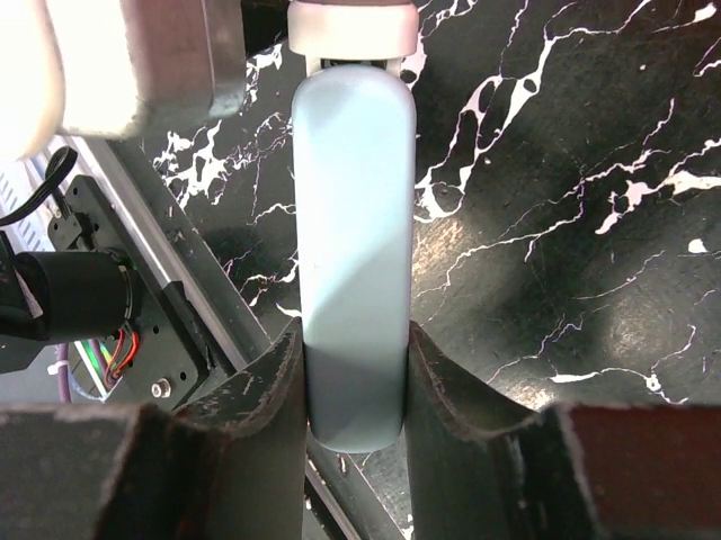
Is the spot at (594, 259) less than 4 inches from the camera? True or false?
False.
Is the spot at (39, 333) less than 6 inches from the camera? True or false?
False.
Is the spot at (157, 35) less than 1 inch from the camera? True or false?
False.
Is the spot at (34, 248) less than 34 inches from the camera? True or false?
True.
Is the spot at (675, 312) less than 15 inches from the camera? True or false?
True.
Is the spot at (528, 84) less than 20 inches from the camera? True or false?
True.
